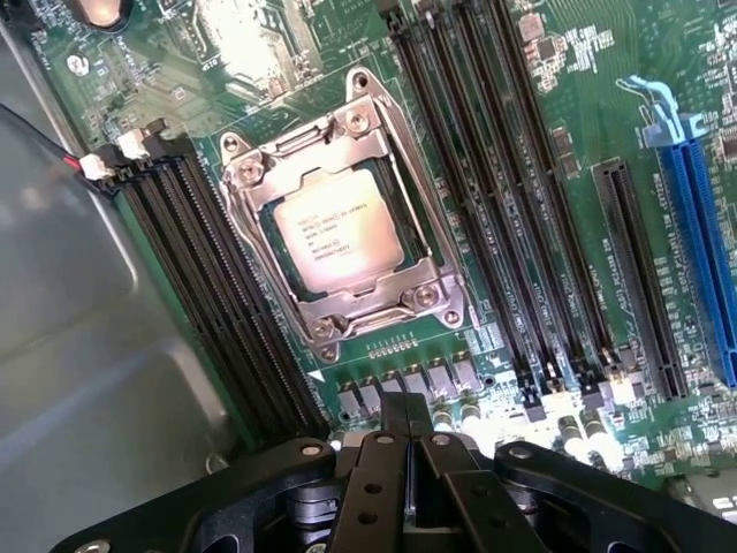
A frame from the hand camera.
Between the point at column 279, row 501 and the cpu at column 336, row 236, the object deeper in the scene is the cpu at column 336, row 236.
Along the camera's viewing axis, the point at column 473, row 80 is 6 inches out.
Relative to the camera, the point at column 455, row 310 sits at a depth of 7 inches.
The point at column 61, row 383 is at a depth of 6 inches.
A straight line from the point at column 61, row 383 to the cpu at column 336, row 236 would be 4 inches long.
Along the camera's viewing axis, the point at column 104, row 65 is 7 inches out.
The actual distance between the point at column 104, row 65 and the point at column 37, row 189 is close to 2 inches.
